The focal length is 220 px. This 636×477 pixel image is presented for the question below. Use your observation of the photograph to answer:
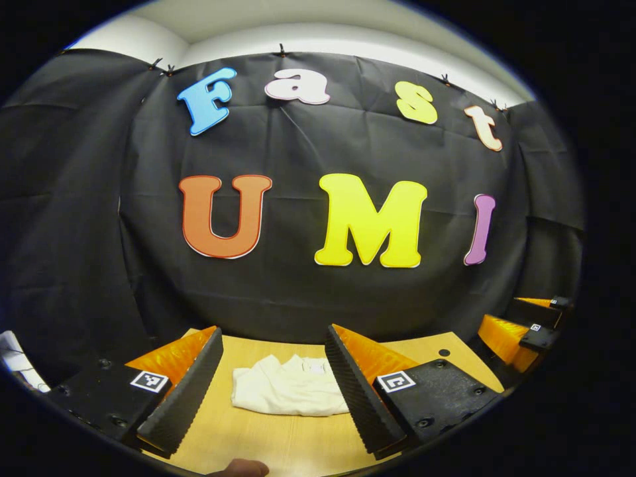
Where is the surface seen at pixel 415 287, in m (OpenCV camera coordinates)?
(0.326, 0.175, 0.631)

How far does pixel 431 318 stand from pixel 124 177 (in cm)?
126.5

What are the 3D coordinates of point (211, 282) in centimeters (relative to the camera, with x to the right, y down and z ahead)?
(-32.8, 15.8, 58.7)

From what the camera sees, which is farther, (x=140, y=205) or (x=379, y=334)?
(x=379, y=334)

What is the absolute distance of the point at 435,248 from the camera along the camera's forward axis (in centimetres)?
60.4

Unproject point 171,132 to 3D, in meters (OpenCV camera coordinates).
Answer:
(-0.486, -0.436, 0.517)

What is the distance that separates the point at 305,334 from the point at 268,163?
623 millimetres

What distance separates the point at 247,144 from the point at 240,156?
50mm

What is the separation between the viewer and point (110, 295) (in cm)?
48.6

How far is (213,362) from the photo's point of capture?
9.8 centimetres

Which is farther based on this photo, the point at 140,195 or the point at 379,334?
the point at 379,334

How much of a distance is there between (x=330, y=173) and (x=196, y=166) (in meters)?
0.415

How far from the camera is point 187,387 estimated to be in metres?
0.057

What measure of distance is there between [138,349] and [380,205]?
1170 mm

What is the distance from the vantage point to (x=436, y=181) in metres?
0.579

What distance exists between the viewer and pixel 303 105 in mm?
541

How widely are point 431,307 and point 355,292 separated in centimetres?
31.2

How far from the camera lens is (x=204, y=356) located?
0.086 metres

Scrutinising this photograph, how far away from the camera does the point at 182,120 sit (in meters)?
0.518

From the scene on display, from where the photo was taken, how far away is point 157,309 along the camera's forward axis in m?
0.601
